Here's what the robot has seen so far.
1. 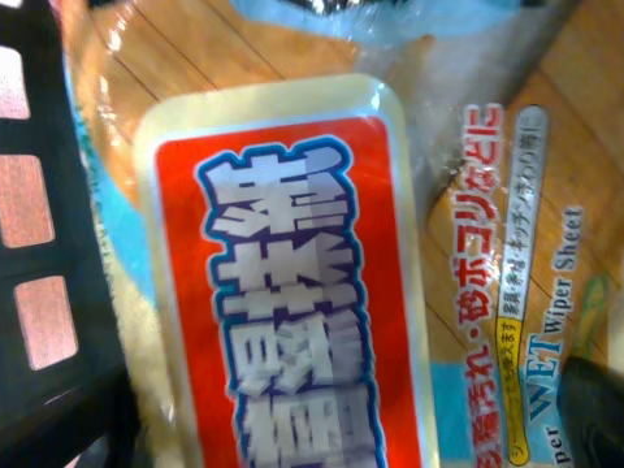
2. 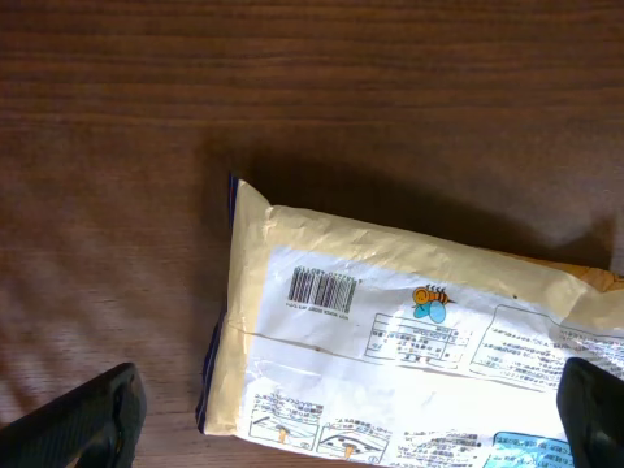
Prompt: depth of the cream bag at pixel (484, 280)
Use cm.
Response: 16.3 cm

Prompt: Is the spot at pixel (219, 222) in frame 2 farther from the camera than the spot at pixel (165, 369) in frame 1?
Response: Yes

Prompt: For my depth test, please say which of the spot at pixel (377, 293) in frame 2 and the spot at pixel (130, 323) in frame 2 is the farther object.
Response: The spot at pixel (130, 323) in frame 2

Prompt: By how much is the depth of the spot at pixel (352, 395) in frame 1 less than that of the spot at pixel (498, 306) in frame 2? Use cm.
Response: 8.0 cm

